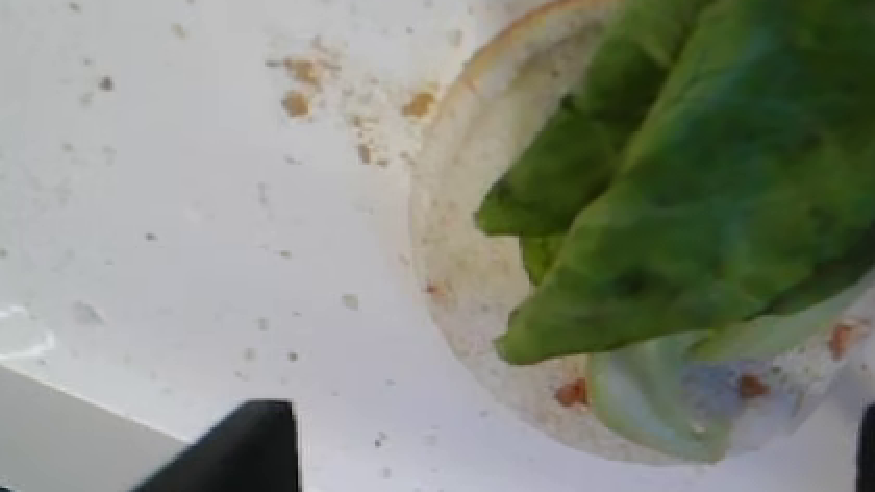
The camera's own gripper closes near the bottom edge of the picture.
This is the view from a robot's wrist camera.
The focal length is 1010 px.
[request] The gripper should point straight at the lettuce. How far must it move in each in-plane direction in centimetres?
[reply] 3.0 right, then 2.9 up
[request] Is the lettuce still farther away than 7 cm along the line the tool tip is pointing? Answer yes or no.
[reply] no
